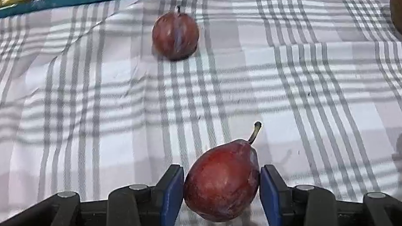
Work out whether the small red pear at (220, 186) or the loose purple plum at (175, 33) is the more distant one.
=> The loose purple plum is the more distant one.
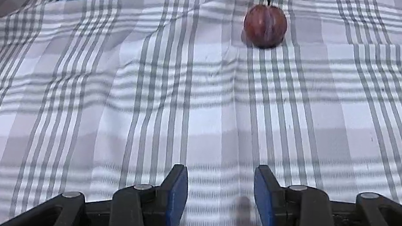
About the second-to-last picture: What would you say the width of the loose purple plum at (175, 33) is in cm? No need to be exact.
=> About 4 centimetres.
